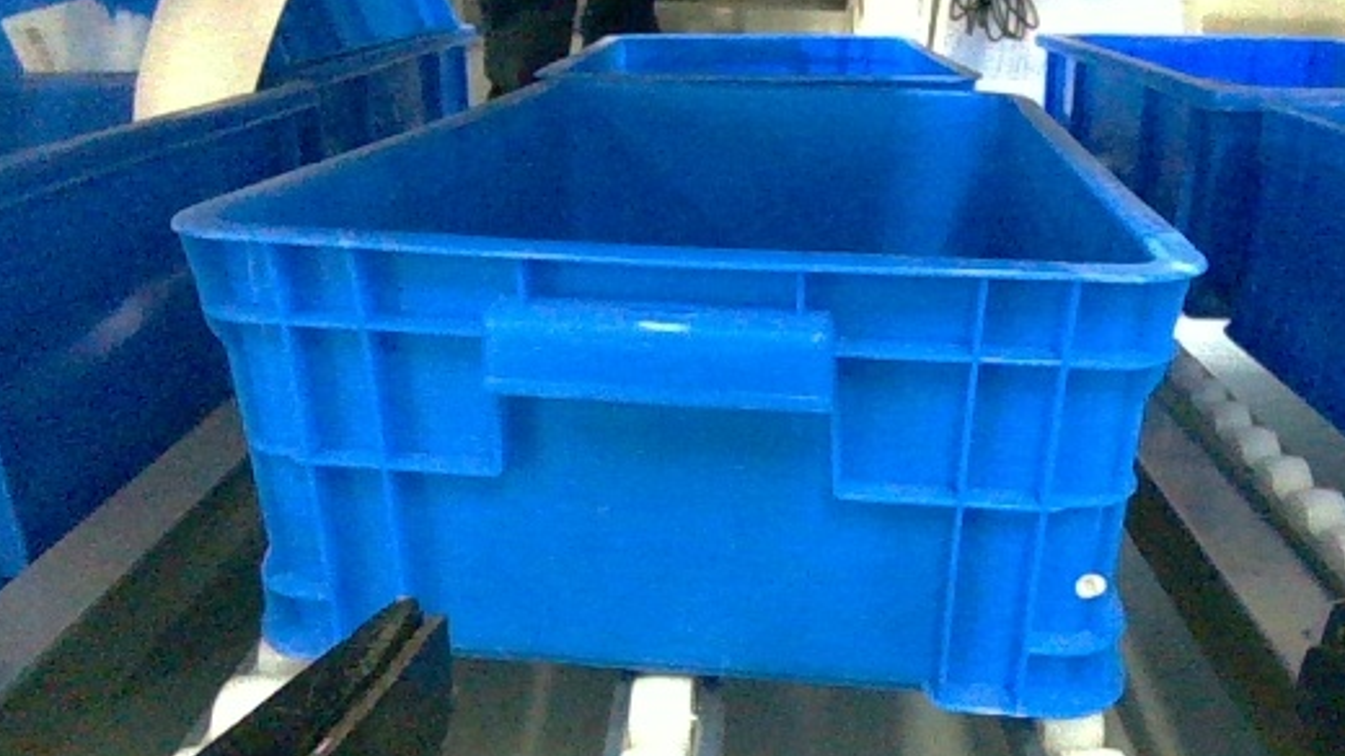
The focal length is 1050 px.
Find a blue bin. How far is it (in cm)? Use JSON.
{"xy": [699, 379], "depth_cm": 29.8}
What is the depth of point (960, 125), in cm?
68.0
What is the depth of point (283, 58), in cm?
71.4
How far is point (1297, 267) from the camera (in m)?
0.633
